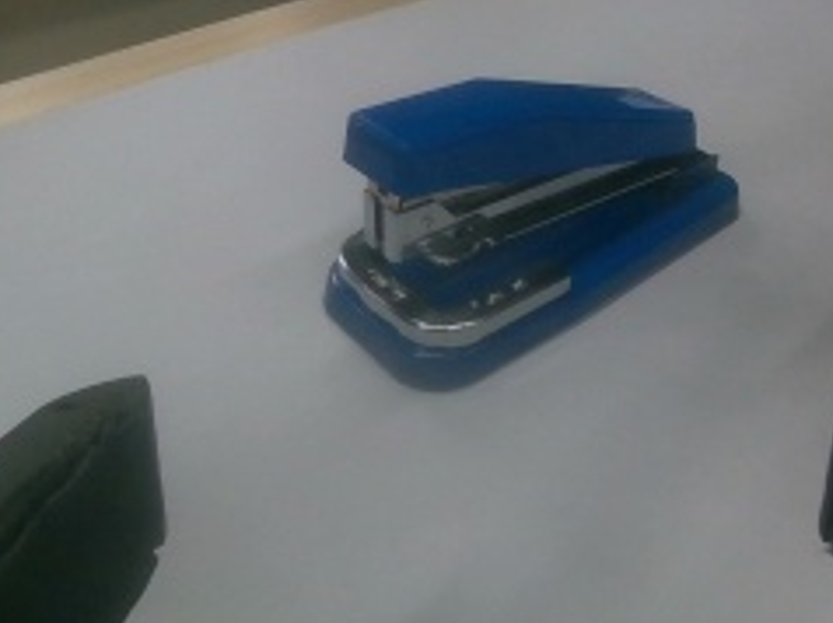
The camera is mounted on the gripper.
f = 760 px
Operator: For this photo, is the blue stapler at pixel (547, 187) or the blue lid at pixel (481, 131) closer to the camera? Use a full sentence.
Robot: Of the blue stapler at pixel (547, 187) and the blue lid at pixel (481, 131), the shallower in depth is the blue lid.
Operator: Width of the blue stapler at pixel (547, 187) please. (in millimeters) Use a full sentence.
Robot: The width across the blue stapler at pixel (547, 187) works out to 69 millimeters.
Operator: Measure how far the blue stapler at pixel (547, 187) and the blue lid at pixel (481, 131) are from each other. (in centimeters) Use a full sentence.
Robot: Measured point to point, the blue stapler at pixel (547, 187) and the blue lid at pixel (481, 131) are 3.6 centimeters apart.
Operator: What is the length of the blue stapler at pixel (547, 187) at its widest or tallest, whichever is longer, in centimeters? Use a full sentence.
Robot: In real life, the blue stapler at pixel (547, 187) is about 11.1 centimeters long.
